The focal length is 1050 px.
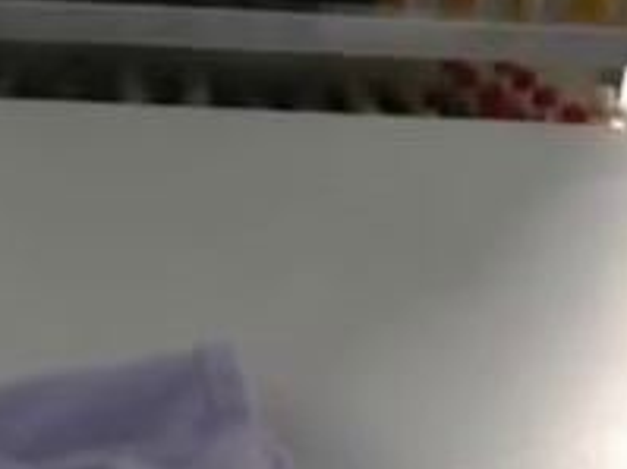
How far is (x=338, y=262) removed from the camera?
414 mm

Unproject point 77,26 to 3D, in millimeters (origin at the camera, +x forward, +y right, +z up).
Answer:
(1029, -234, 204)

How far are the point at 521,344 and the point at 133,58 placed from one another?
99.2 centimetres

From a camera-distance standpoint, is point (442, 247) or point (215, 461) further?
point (442, 247)

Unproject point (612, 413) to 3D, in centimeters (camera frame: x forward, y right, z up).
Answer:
(34.0, 9.4, -5.8)

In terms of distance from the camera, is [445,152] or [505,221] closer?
[505,221]

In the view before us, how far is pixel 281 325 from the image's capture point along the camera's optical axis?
0.36 meters

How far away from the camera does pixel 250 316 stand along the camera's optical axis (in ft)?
1.19

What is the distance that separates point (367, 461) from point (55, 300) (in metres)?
0.12

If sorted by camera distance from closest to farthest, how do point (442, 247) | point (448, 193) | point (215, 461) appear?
point (215, 461) < point (442, 247) < point (448, 193)

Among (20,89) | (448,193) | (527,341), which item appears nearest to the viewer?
(527,341)

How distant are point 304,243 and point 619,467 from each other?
6.23 inches

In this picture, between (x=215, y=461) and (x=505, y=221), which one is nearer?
(x=215, y=461)

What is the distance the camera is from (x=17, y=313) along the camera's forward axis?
342 millimetres

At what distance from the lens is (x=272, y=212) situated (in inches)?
17.57

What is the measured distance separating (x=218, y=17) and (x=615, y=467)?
811 millimetres

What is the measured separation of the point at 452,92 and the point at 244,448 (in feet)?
3.67

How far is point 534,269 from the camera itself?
432 mm

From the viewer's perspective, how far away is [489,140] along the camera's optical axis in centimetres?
56.7

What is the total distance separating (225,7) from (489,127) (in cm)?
52.6

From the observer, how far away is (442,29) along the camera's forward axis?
3.629ft

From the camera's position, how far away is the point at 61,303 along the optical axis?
353mm

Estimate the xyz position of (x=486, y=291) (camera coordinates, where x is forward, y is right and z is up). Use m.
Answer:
(0.408, 0.065, -0.022)
